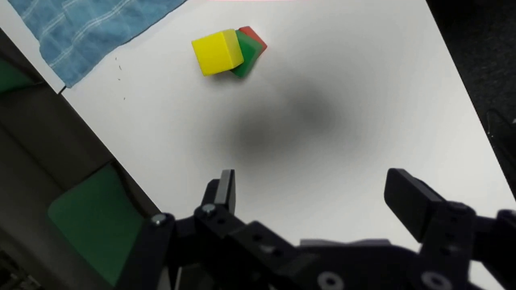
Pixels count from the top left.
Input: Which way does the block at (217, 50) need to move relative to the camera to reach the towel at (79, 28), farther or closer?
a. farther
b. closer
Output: a.
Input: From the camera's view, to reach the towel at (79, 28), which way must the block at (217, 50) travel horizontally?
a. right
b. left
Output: b.
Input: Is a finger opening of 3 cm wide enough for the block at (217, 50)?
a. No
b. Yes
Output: a.
